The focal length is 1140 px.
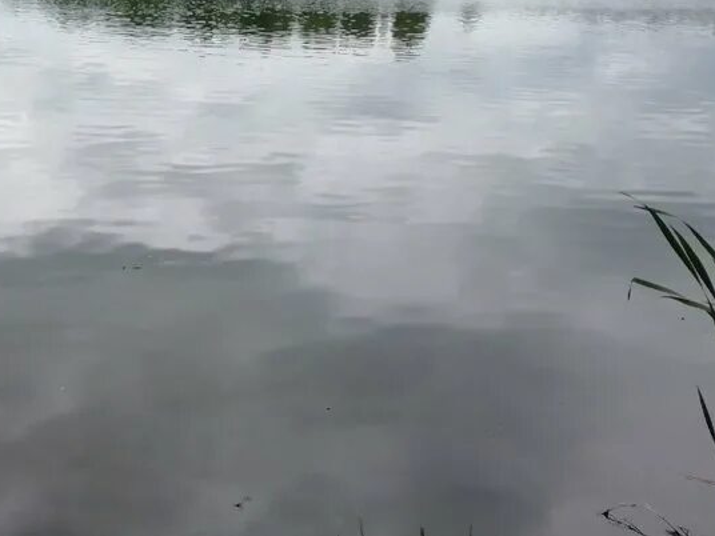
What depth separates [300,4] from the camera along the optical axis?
110 feet

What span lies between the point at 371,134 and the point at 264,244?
17.3 ft

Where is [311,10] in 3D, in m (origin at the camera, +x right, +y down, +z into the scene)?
(-1.31, -7.01, 31.69)

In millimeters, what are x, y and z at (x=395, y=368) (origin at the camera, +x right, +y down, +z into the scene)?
(226, 625, 7119)

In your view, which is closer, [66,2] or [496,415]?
[496,415]

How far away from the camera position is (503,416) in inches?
258

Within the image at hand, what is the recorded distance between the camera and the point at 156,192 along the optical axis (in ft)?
36.0

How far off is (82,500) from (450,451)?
1.96m

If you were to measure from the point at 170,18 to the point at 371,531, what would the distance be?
24293 mm

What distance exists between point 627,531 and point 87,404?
9.65 ft

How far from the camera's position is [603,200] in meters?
11.6

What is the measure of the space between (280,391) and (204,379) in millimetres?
474

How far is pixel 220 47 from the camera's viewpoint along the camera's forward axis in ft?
73.7

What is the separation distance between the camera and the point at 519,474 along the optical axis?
5.82 metres

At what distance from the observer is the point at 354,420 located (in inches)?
248

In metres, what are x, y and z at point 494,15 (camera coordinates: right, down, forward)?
(3.55, -6.71, 31.69)

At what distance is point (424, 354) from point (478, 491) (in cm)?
187

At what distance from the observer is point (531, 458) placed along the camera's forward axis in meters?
6.02

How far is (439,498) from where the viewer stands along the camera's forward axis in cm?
553
